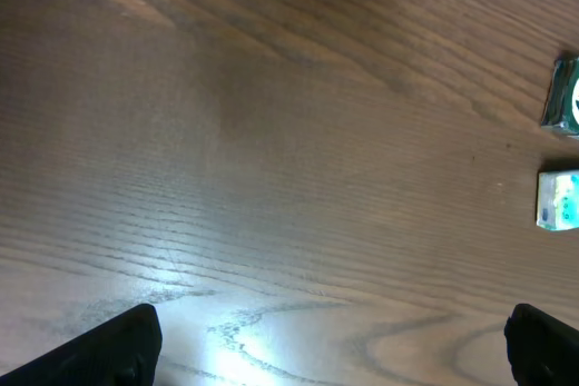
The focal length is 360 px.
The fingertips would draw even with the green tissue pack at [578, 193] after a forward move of 22.5 centimetres.
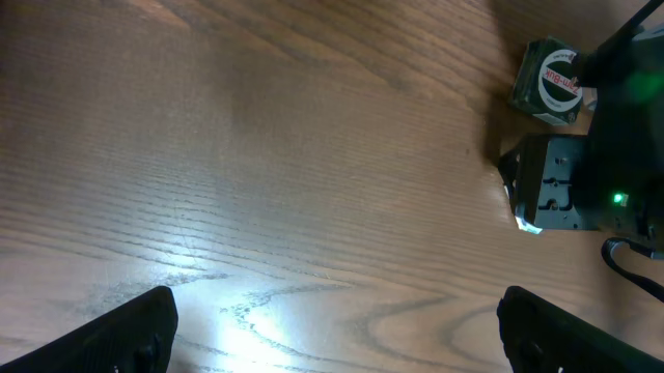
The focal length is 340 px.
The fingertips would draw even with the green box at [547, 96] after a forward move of 24.3 centimetres.
